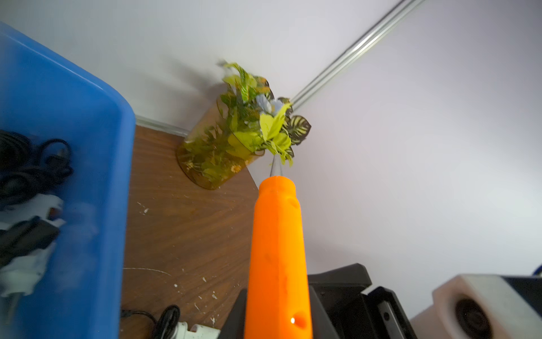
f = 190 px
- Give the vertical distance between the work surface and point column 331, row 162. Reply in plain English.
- Its height is 26.7 centimetres.
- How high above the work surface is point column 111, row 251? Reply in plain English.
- It's 12.6 centimetres up.
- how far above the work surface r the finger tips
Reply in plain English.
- The tips are 25.2 centimetres up.
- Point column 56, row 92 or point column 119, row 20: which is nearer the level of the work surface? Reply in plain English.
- It's point column 56, row 92.
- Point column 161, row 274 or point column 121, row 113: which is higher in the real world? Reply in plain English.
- It's point column 121, row 113.
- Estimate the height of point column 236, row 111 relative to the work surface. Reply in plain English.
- Its height is 17.9 centimetres.
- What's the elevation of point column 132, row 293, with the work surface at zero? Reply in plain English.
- Its height is 0.0 centimetres.
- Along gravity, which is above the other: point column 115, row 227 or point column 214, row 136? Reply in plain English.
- Point column 115, row 227 is higher.
